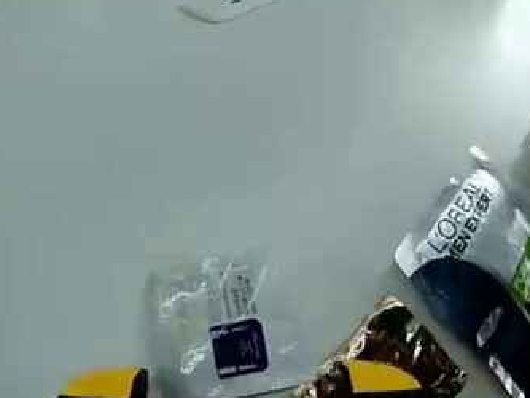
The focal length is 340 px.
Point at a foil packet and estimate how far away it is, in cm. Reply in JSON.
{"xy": [389, 338], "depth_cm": 12.8}
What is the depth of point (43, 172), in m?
0.184
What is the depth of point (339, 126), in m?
0.187
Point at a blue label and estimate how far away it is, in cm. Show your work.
Position in the image: (241, 347)
Endpoints: (213, 353), (265, 342)
Span in the image = √((265 − 213)² + (353 − 342)²) = 53 px
True span ≈ 2.2 cm
Distance = focal length × true span ÷ span in the image = 340 × 2.2 ÷ 53 = 14.1 cm
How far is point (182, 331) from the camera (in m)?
0.137
